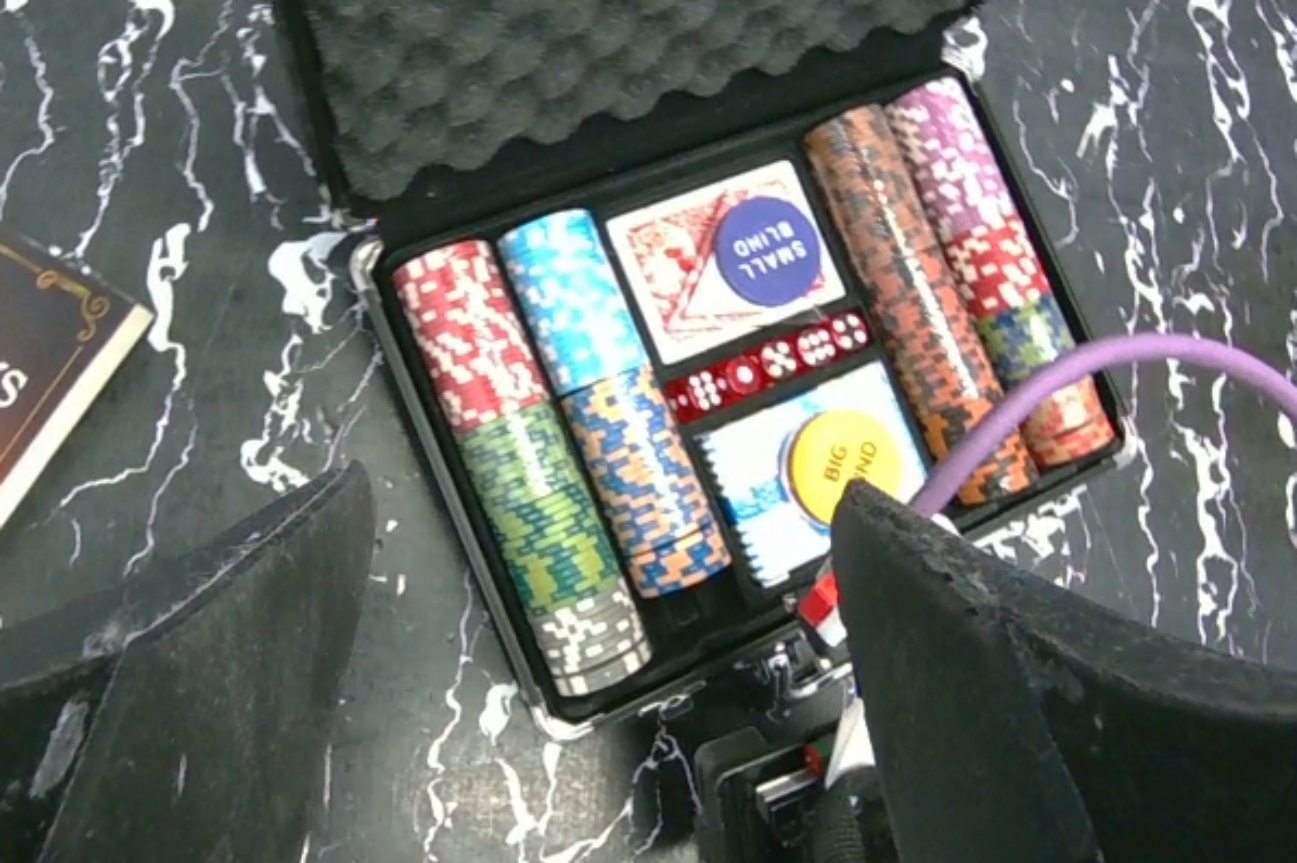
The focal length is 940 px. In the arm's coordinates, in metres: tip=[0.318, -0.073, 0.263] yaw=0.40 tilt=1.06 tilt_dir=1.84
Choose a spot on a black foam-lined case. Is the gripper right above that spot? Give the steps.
Black foam-lined case: pixel (591, 14)
Where the gripper would land: (469, 512)
Error right in the picture ≈ 0.029 m
Error up in the picture ≈ 0.164 m
Picture right, in the arm's axes = (cos(yaw), sin(yaw)) = (cos(0.40), sin(0.40)) = (0.921, 0.389)
Picture up, in the arm's axes = (-sin(yaw), cos(yaw)) = (-0.389, 0.921)
Move = error right × picture right + error up × picture up = 0.029 × (0.921, 0.389) + 0.164 × (-0.389, 0.921) = (-0.037, 0.162) m
Target = tip + move = (0.318, -0.073) + (-0.037, 0.162) = (0.281, 0.089) m
Length of the move = √((-0.037)² + 0.162²) = 0.166 m
Lined up (within 0.02 m)? 0.166 ≥ 0.02, so no
